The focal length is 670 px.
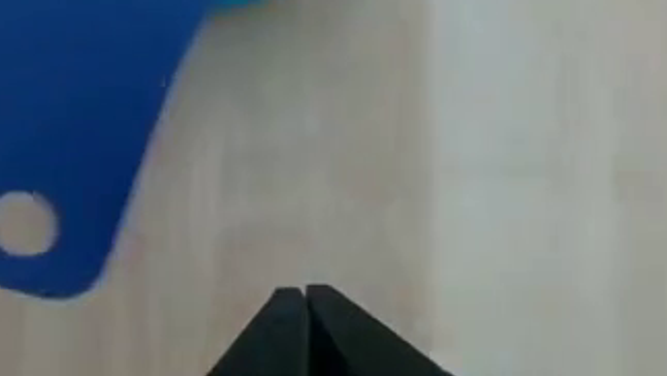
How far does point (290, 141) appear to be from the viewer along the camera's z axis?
0.492ft

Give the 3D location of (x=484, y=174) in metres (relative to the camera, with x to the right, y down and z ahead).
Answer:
(0.033, -0.003, 0.160)

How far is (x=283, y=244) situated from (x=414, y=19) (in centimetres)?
6.1

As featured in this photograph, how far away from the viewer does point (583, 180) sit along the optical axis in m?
0.165

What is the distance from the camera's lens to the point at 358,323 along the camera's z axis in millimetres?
92

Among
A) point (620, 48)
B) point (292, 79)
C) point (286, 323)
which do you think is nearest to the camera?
point (286, 323)

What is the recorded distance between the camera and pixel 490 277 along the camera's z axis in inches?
6.17

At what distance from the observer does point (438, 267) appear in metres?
0.154

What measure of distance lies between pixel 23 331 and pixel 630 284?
0.135 metres

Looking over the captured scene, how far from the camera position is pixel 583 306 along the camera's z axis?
161 mm

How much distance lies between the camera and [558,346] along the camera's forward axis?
15.8 centimetres

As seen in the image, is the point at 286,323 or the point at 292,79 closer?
the point at 286,323

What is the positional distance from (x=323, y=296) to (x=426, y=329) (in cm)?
5.6

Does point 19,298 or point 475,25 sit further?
point 475,25

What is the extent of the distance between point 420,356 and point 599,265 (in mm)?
96

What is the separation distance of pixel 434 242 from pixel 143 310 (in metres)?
0.066

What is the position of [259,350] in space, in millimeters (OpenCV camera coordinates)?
(-9, 19, 80)

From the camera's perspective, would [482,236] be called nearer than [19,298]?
No

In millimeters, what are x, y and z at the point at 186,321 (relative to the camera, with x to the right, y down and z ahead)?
(-31, 28, 140)

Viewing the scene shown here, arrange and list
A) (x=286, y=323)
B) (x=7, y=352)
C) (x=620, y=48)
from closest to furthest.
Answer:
1. (x=286, y=323)
2. (x=7, y=352)
3. (x=620, y=48)

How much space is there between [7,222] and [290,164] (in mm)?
62

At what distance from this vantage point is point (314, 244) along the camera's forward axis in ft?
0.486

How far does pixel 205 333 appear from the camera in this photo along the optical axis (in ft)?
0.460
